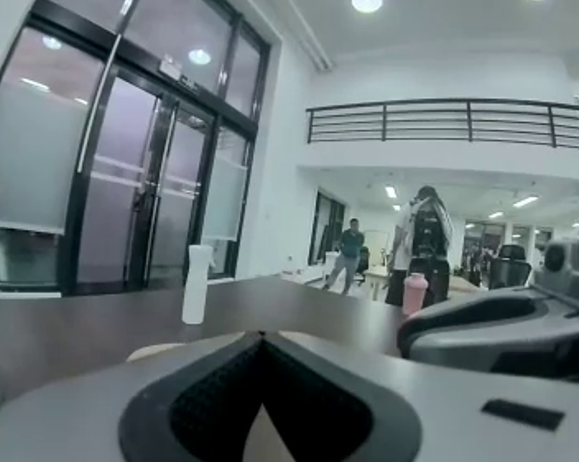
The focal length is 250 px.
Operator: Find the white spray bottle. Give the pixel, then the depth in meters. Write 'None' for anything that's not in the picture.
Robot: (198, 283), 0.58 meters
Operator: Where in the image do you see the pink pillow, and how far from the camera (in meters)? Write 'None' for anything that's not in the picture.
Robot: None
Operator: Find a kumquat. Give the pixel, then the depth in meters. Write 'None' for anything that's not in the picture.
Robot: None
